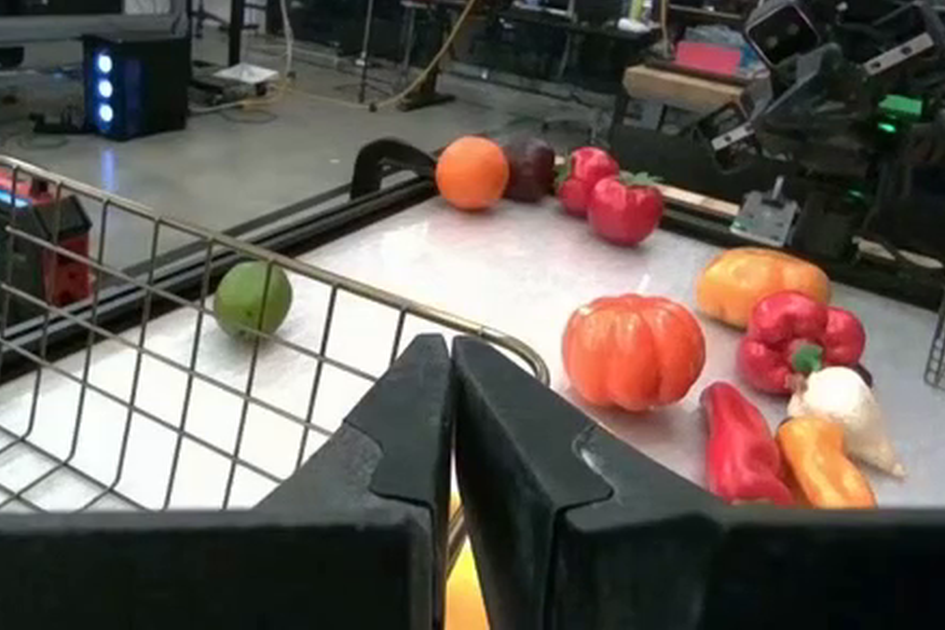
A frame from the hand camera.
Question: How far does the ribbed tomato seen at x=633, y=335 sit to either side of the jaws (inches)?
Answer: 4.9 in right

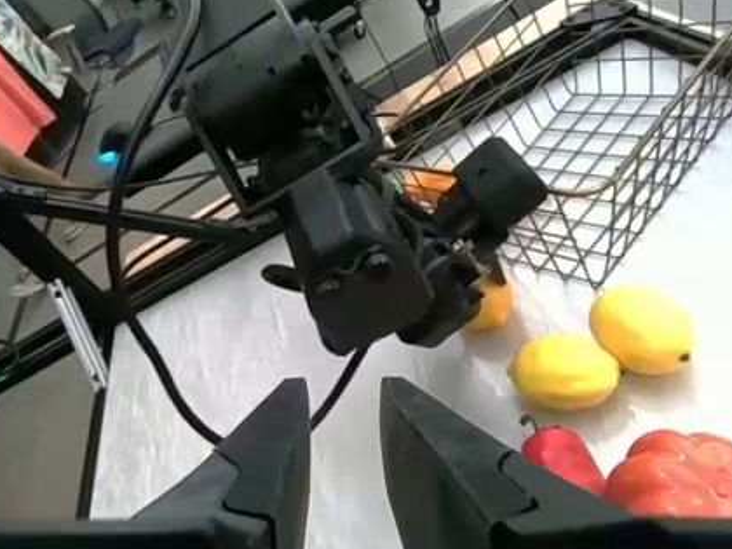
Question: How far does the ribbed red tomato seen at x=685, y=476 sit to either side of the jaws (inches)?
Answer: 7.2 in right

